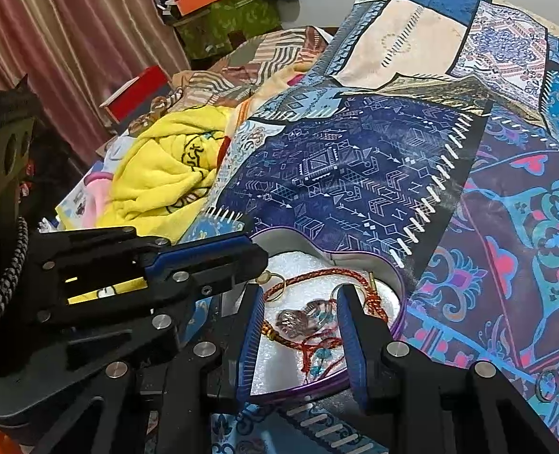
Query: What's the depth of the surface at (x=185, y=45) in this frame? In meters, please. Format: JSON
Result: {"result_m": 1.415}
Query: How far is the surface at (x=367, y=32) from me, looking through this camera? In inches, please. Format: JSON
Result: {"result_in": 16.4}
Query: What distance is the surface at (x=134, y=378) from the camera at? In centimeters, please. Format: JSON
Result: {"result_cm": 6.5}
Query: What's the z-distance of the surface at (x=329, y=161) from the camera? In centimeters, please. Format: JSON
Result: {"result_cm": 22.0}
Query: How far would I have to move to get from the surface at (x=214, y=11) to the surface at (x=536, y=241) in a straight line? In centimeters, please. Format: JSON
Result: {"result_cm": 152.3}
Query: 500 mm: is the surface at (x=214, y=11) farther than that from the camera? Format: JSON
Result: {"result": true}
